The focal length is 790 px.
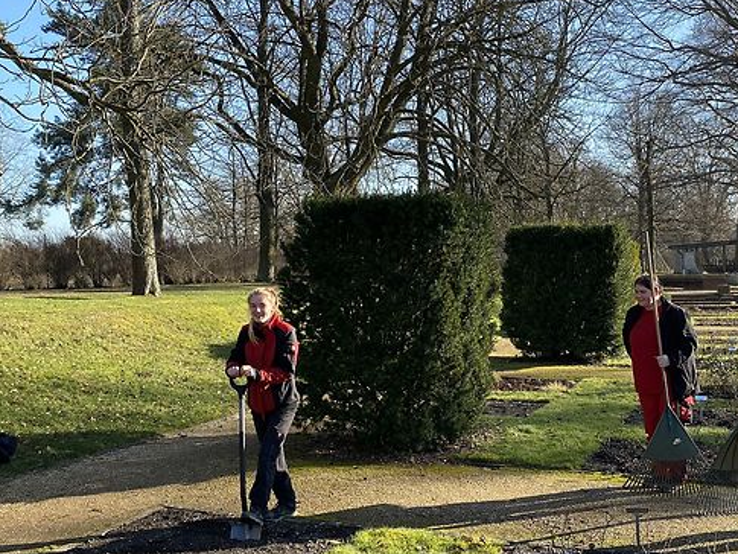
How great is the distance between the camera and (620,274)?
14237mm

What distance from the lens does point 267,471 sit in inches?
217

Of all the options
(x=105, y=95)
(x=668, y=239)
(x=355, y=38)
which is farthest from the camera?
(x=668, y=239)

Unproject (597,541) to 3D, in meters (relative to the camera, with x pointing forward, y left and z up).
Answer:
(5.08, -1.50, -1.74)

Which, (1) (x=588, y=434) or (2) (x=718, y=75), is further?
(2) (x=718, y=75)

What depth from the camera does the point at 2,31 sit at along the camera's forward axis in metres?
6.22

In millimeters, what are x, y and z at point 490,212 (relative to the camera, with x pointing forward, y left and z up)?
(8508, -1334, 707)

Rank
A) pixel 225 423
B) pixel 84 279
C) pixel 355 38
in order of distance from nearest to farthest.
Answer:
1. pixel 225 423
2. pixel 355 38
3. pixel 84 279

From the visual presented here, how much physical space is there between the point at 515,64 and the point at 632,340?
7.15 m

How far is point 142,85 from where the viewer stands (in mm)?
6819

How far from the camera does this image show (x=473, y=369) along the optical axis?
7.93 metres

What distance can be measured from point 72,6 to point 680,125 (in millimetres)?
28364

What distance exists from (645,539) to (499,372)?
821 centimetres

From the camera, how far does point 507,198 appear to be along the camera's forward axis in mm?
15823

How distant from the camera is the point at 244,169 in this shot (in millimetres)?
10321

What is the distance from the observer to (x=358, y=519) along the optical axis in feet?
18.9

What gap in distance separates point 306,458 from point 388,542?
273 cm

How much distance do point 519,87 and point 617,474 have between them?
6.87m

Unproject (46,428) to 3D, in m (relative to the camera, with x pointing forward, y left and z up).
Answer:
(9.02, 3.53, -1.66)

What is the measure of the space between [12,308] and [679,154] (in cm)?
2663

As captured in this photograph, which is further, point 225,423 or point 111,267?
point 111,267

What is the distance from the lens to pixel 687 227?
5111 cm

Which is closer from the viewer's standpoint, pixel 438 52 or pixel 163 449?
pixel 163 449
